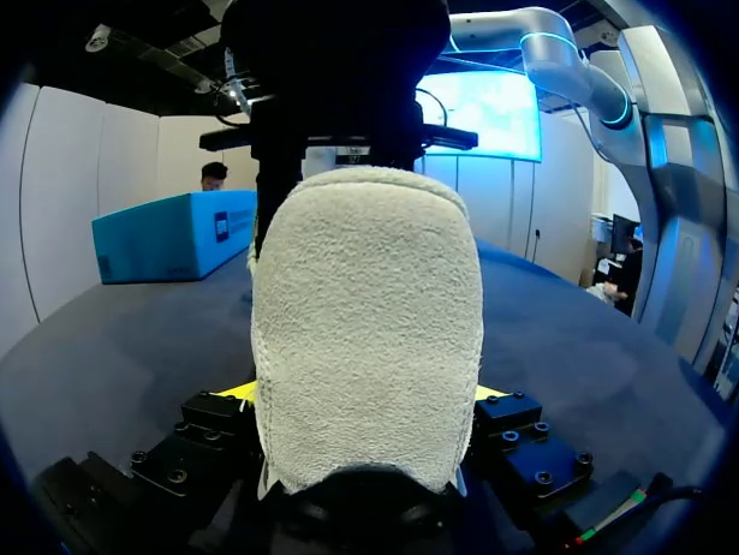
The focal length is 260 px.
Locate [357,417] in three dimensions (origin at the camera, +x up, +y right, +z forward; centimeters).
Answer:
(-3.1, -0.3, 5.1)

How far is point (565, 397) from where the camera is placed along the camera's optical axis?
0.128m

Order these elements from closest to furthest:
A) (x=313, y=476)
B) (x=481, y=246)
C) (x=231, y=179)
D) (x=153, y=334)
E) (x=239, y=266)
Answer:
1. (x=313, y=476)
2. (x=153, y=334)
3. (x=239, y=266)
4. (x=481, y=246)
5. (x=231, y=179)

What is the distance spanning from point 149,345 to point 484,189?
2340 millimetres

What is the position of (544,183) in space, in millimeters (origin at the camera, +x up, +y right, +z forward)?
(925, 1709, 1919)

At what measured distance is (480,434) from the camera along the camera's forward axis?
6.3cm

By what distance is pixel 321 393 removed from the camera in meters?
0.051

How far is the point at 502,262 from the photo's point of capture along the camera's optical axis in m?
0.466

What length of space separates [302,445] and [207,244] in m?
0.418

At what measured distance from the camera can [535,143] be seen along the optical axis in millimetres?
1172

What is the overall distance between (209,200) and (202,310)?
8.75 inches

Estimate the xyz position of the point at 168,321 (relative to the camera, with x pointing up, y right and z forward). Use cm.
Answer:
(-4.8, -22.5, 21.7)

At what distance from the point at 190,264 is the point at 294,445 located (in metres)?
0.393

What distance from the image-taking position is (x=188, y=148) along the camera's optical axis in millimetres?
1795

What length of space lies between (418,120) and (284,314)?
99mm

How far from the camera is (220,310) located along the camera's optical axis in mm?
251

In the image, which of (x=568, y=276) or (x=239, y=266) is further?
(x=568, y=276)

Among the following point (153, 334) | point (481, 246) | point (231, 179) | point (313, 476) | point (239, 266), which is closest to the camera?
point (313, 476)

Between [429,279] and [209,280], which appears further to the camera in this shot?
[209,280]

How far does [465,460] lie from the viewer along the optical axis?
0.063 meters

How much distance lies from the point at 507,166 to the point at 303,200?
2.370 m

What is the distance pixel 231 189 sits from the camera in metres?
2.270

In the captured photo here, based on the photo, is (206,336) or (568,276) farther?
(568,276)
